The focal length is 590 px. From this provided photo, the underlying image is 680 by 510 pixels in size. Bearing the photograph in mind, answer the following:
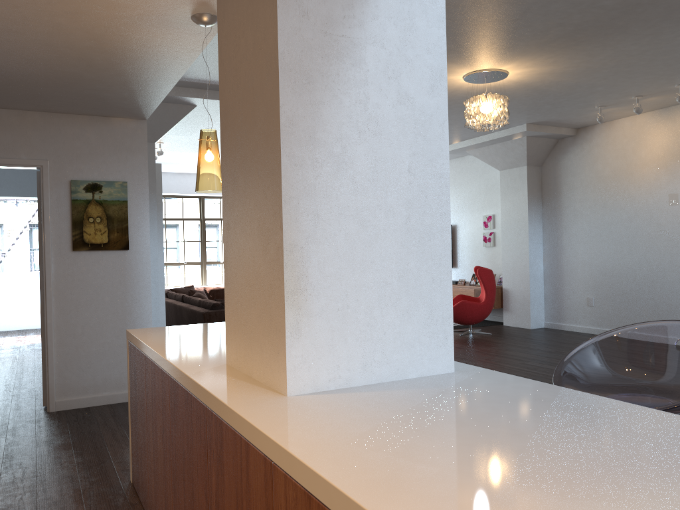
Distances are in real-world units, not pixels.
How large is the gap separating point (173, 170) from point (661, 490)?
11732mm

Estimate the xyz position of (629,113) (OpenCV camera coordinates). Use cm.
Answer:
(379, -185, 769)

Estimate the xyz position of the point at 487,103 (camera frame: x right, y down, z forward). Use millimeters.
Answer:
(1452, -1498, 5813)

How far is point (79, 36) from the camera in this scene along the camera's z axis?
3266 millimetres

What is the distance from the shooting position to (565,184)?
8874 millimetres

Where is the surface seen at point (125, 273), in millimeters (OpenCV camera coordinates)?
(-1896, 167, 5197)

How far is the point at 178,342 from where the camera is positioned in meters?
2.80

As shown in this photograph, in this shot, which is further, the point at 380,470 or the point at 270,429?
the point at 270,429

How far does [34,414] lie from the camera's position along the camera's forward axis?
4853 mm

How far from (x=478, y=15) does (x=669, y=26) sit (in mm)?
1626

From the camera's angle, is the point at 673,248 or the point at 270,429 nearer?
the point at 270,429

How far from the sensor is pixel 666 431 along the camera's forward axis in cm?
128

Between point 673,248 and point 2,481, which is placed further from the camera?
point 673,248

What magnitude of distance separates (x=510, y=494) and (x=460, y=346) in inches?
269

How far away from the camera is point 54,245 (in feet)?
16.2

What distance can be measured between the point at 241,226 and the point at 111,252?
11.6 feet

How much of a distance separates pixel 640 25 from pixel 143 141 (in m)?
4.25

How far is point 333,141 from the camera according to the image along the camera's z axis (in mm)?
1757

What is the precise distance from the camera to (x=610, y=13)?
4.37 m

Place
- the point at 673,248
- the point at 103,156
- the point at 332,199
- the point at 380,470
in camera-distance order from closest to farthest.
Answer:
the point at 380,470
the point at 332,199
the point at 103,156
the point at 673,248

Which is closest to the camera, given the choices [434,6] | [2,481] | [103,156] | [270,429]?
[270,429]

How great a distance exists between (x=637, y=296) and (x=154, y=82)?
6686 mm

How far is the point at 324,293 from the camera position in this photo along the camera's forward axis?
1740 mm
